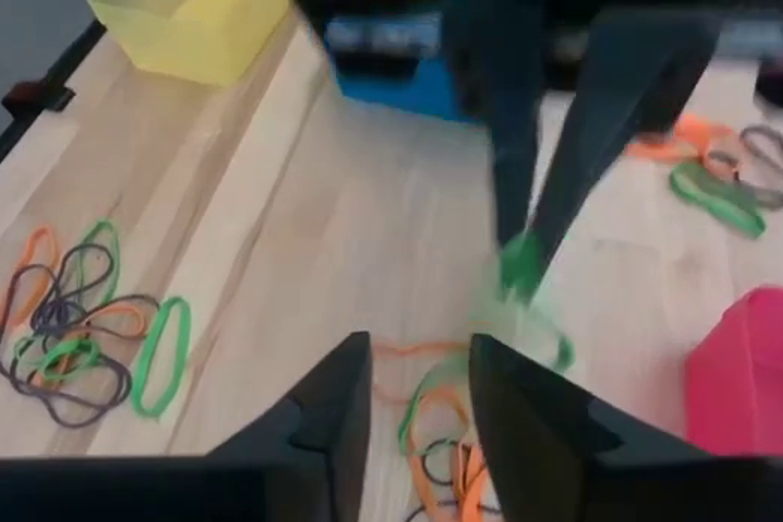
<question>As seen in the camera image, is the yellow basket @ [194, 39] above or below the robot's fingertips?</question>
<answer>above</answer>
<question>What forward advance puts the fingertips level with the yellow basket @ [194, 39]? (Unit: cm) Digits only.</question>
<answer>33.6</answer>
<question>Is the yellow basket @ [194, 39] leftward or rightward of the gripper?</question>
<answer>left</answer>
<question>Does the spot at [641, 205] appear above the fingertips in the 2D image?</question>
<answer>yes</answer>
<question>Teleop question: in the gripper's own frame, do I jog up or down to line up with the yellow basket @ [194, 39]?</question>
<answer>up</answer>
